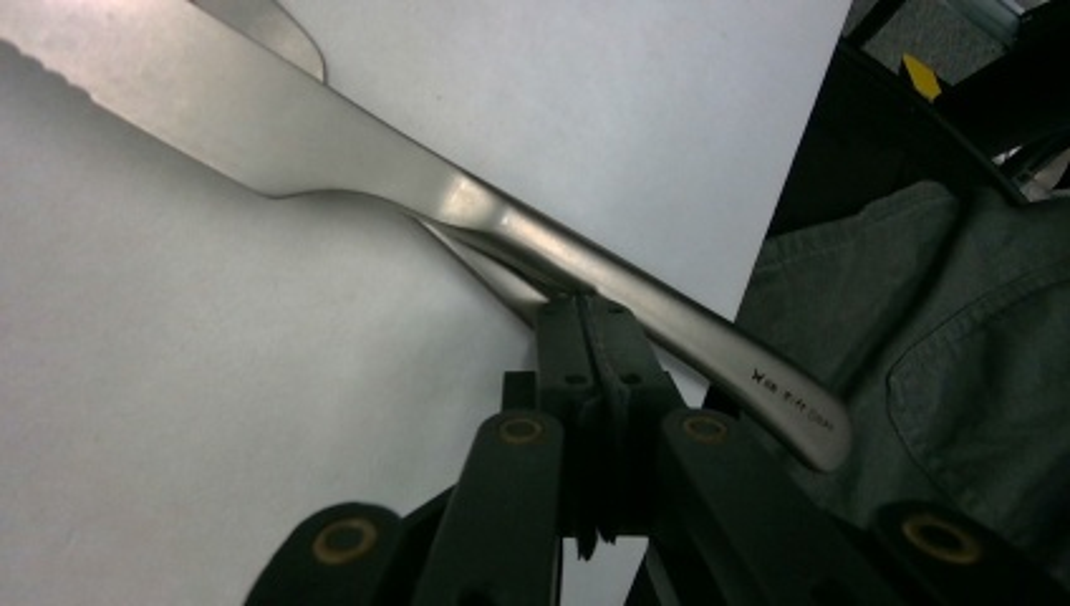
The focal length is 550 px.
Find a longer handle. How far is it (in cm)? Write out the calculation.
Pixel: (781, 397)
Edges: (495, 215), (848, 445)
Size in pixels = sqrt((848 - 495)^2 + (445 - 215)^2) = 421 px
Physical size: about 8.1 cm
Distance = focal length * physical size / size in pixels = 550 * 8.1 / 421 = 10.6 cm
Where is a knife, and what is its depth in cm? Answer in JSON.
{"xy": [162, 64], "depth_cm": 8.8}
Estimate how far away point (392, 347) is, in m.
0.105
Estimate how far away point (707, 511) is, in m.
0.054
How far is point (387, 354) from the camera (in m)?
0.104
